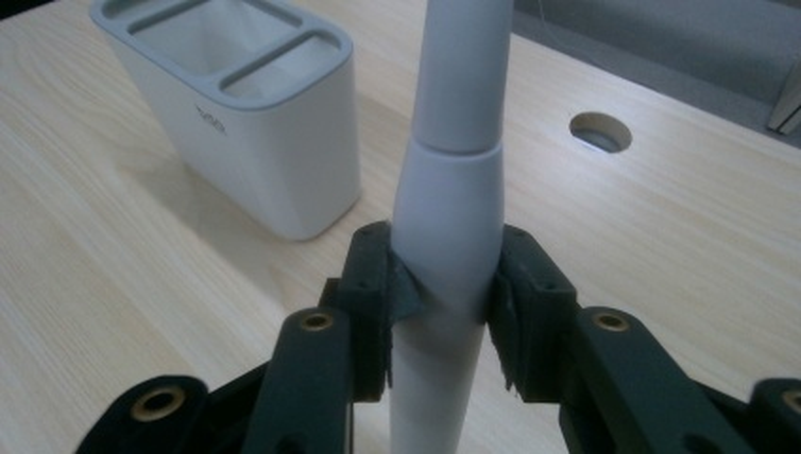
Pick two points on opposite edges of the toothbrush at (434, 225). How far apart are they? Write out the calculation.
Physical size ≈ 2.3 cm
Endpoints: (391, 224), (501, 229)
Size in pixels = √((501 - 391)² + (229 - 224)²) = 110 px
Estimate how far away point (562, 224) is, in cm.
28.5
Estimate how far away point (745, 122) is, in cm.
136.9
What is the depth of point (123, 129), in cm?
33.4
